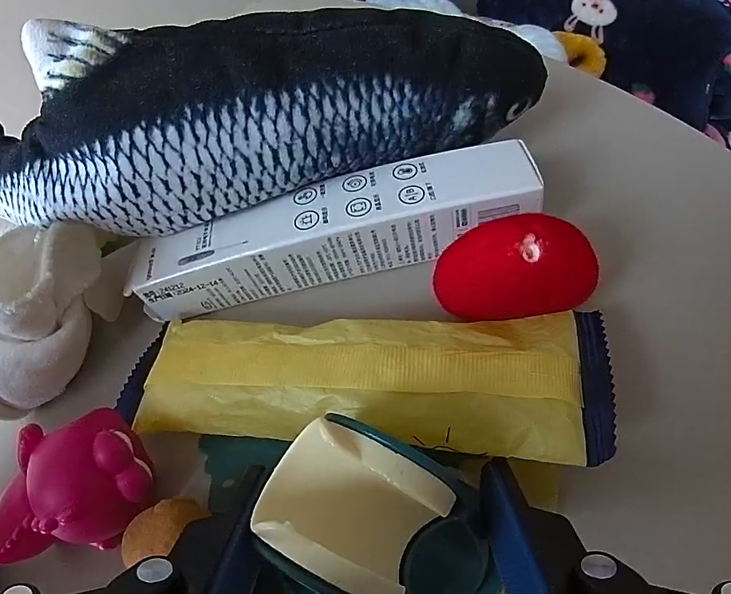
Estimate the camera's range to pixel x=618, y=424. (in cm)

12.4

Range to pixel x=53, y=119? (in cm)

12.2

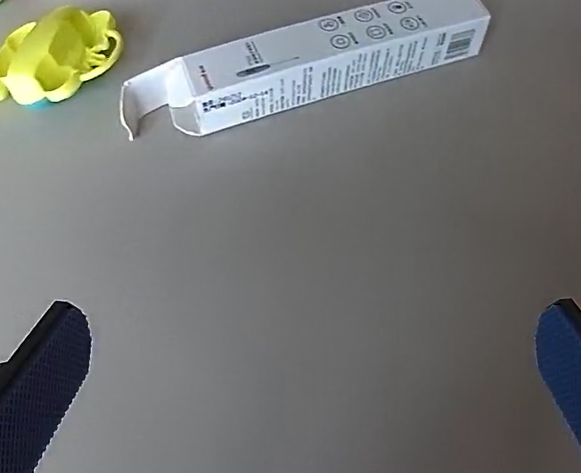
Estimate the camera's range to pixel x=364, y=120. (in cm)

23.4

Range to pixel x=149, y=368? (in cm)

18.9

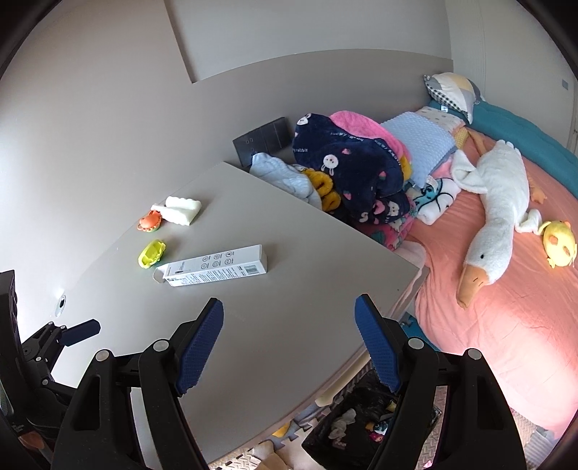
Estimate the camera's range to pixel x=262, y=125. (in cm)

53.4

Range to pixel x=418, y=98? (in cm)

100.7

